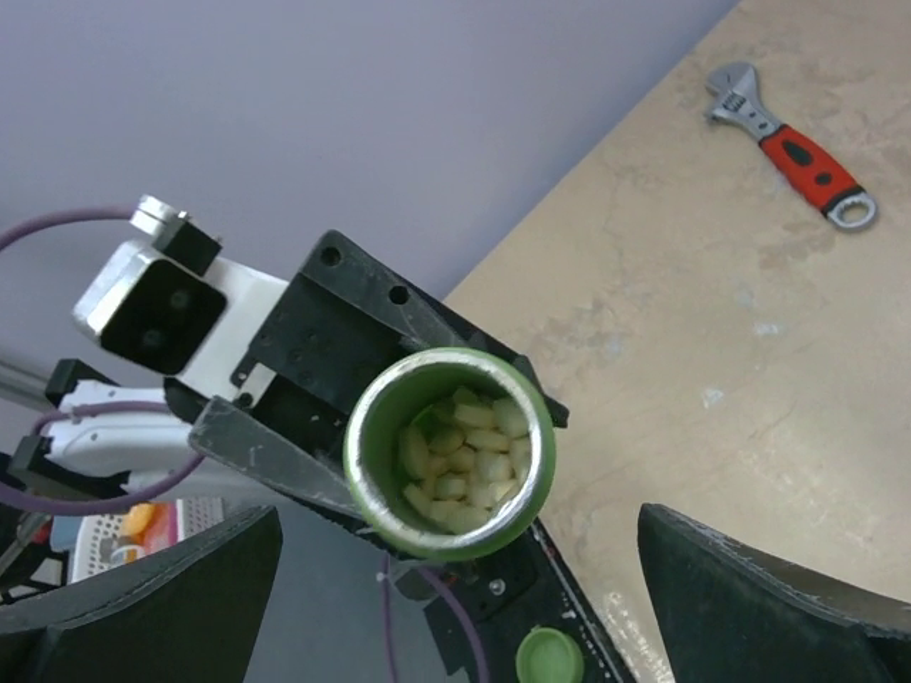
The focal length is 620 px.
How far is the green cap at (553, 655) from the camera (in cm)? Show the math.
Actual size ≈ 5.2 cm
Opposite edges: (515, 655), (581, 655)
Apparent size = 581 - 515 = 66 px
Depth = focal length * actual size / apparent size = 620 * 5.2 / 66 = 48.8 cm
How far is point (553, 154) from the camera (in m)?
0.735
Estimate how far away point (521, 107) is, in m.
0.686
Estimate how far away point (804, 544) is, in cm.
41.4
